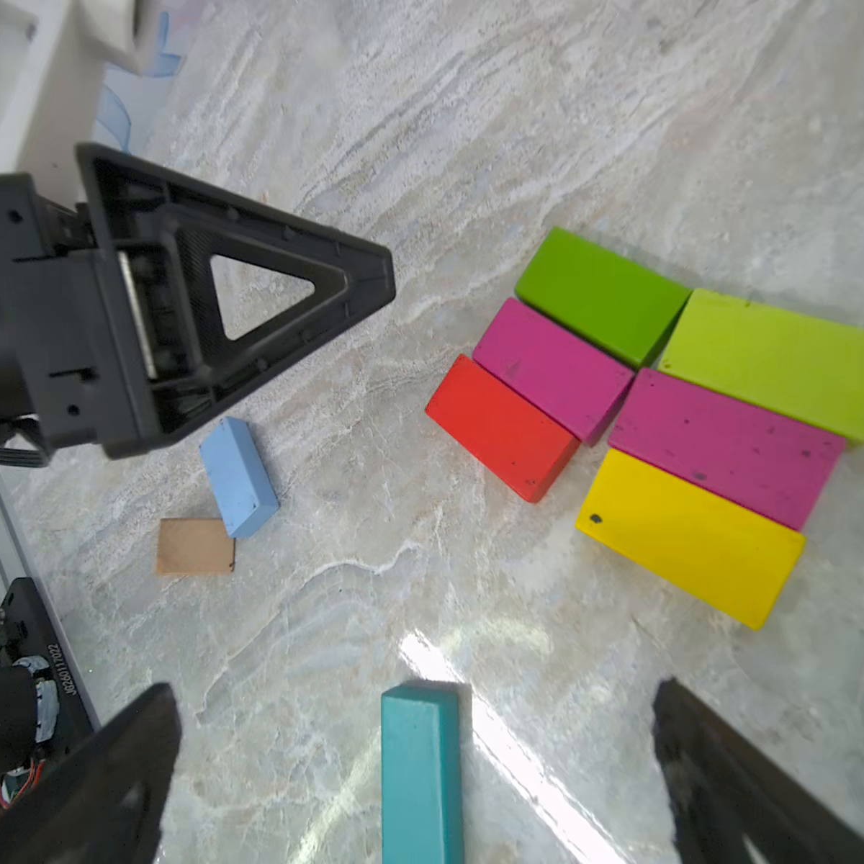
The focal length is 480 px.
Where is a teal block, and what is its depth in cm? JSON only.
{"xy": [422, 781], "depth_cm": 18.5}
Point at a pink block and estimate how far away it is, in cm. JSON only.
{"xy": [537, 358], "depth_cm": 19.1}
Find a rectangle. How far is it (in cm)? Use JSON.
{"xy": [695, 538], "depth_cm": 15.4}
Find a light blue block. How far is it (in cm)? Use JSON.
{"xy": [240, 481], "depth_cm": 26.4}
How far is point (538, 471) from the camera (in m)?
0.183
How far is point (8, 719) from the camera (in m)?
0.308
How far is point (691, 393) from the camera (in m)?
0.162
